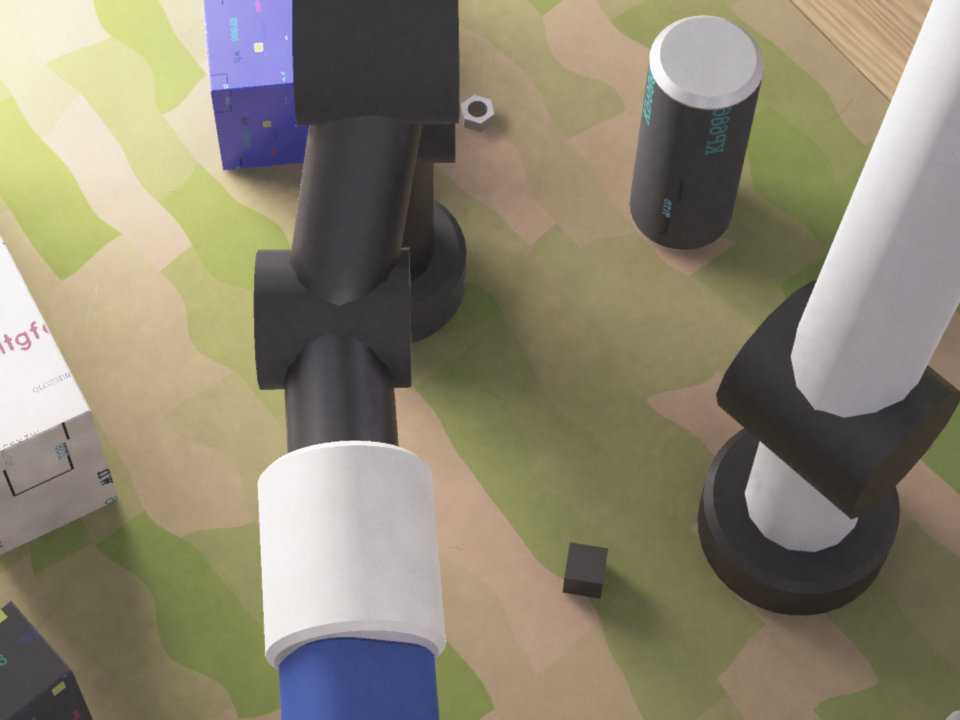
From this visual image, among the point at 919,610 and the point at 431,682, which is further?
the point at 919,610

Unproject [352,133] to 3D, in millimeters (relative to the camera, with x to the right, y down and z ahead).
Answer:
(-49, -87, 848)

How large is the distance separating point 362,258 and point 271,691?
23.9cm

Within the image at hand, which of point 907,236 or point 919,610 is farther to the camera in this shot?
point 919,610

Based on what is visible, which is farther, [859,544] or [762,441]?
[859,544]

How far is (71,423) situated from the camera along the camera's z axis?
0.97 metres

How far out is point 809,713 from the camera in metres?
1.01

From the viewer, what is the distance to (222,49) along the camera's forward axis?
1.09 metres

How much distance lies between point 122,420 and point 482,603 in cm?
19.9

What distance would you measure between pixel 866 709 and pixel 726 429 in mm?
154

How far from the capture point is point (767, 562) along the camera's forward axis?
1005 mm

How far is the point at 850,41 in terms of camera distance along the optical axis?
7.041 feet

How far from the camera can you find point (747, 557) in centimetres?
100.6

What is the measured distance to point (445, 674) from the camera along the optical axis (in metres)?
1.01

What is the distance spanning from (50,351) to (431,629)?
25.3cm

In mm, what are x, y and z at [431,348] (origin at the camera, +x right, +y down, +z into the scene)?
(-24, -6, 1094)

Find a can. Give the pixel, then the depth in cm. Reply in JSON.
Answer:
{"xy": [694, 131], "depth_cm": 102.5}

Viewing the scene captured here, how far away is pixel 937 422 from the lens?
921 millimetres
